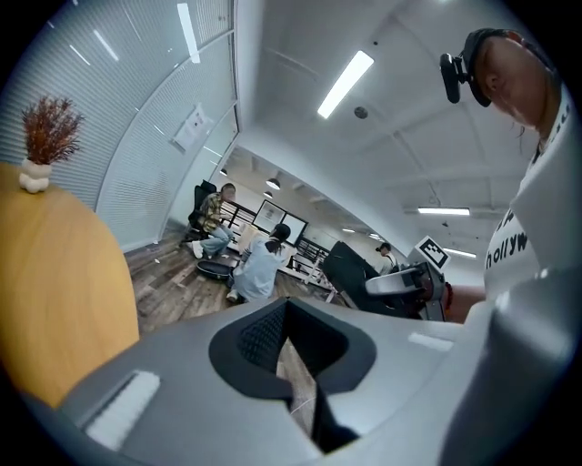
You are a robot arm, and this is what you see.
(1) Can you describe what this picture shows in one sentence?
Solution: A wide-angle view from a gripper shows an office-like room with a wooden floor, people working in the background, and a person in a white printed top wearing a head-mounted device on the right.
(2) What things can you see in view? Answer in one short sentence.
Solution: I can see a gripper, a yellowish wooden surface with a small vase of reddish dried plants, several people, ceiling lights and a black-and-white square marker.
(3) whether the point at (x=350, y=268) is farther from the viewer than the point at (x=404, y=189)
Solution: no
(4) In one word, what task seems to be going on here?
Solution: Unclear
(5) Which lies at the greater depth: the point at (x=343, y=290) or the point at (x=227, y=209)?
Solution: the point at (x=227, y=209)
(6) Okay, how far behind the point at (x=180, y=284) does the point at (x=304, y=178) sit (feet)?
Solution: 6 feet
